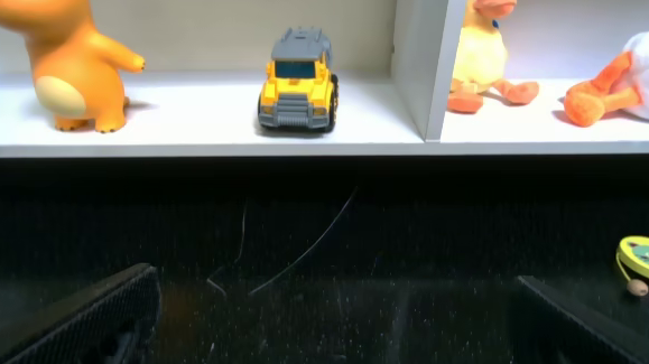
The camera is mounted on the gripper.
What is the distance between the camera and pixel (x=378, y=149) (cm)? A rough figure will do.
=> 30 centimeters
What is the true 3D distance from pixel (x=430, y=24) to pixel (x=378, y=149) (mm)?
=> 103 millimeters
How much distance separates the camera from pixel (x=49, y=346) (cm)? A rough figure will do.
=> 6 centimeters
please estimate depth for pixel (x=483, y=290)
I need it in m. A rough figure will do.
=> 0.29 meters
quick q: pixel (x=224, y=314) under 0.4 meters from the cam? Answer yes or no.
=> yes
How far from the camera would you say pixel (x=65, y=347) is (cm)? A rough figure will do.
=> 7 centimeters
